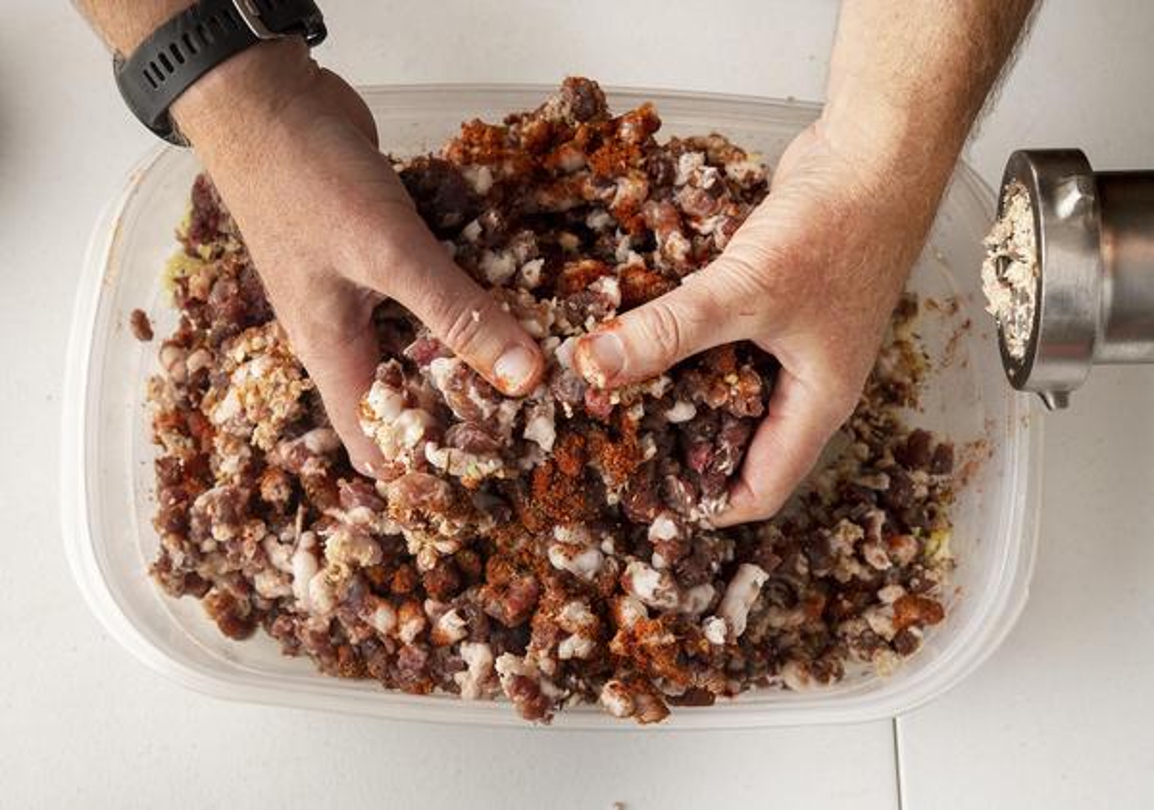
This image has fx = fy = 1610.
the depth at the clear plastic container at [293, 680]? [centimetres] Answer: 65.6 cm
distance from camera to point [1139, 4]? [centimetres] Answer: 74.2 cm
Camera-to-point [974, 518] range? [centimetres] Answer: 67.8 cm
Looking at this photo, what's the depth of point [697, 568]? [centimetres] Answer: 60.1 cm
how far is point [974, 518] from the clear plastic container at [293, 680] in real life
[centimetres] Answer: 29.1 cm
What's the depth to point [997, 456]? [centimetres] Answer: 67.8 cm
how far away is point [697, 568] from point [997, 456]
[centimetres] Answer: 15.8 cm
